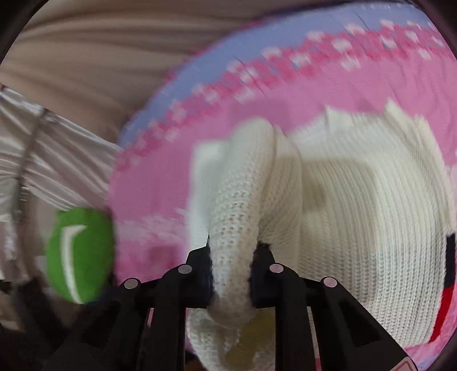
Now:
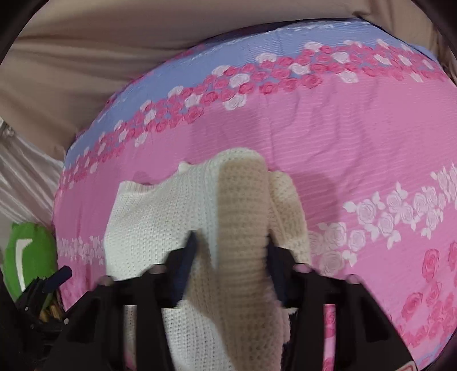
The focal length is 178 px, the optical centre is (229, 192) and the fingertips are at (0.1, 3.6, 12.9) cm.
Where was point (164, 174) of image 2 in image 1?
[300, 123]
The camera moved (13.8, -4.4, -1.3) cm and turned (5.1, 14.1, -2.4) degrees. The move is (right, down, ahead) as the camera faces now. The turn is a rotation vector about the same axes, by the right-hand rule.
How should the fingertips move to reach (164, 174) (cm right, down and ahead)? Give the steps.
In image 1: (300, 123)
Lens distortion: too large to triangulate
Estimated depth ≈ 24.9 cm
Right of the camera ≈ -9.5 cm
Down from the camera ≈ -2.7 cm
From the fingertips = (right, down, depth) − fingertips = (-9.5, -2.7, 24.9) − (0.1, 3.6, 12.9) = (-9.6, -6.3, 12.0) cm
If I closed now, would that point be between the fingertips? no
